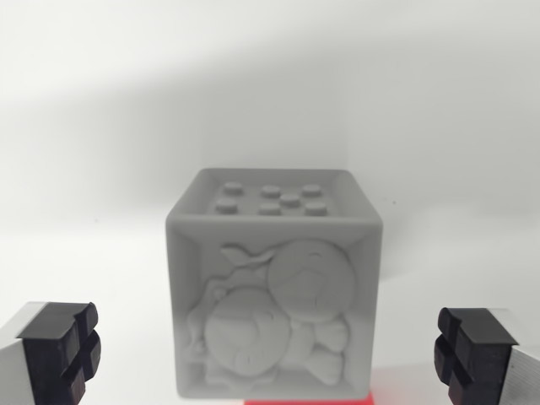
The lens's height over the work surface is 15 cm.
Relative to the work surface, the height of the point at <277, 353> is 5 cm.
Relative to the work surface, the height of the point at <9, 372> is 8 cm.
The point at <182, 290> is 5 cm above the work surface.
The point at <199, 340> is 5 cm above the work surface.
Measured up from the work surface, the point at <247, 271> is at 5 cm.
